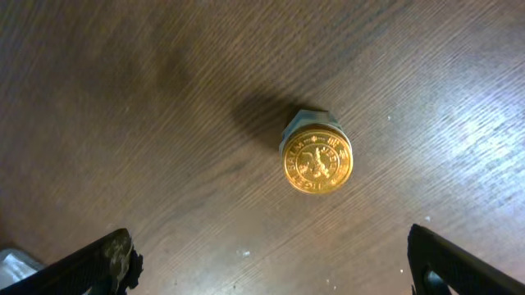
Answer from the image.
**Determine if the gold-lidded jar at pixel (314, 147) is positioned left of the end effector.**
No.

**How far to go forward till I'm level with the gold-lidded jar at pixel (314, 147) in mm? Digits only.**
58

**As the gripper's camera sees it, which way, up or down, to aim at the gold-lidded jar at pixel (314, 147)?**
up

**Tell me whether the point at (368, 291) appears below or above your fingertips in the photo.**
Below.

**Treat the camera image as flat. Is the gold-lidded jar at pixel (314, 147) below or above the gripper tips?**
Above.

